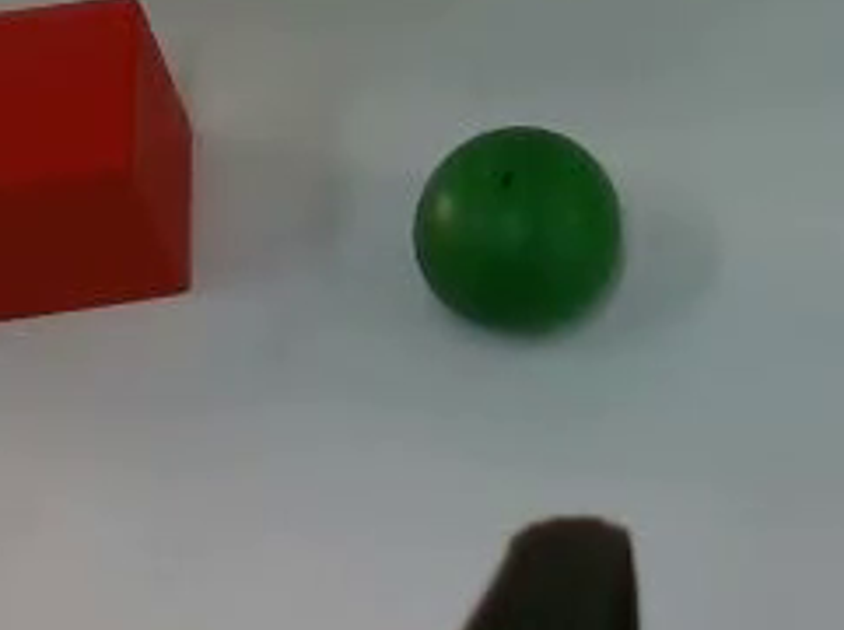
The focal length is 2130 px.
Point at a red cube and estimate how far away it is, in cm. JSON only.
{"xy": [47, 152], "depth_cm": 43.5}
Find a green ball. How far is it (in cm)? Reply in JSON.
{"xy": [520, 232], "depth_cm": 43.7}
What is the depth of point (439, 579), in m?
0.425
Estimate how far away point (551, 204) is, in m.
0.440
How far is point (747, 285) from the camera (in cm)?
46.5
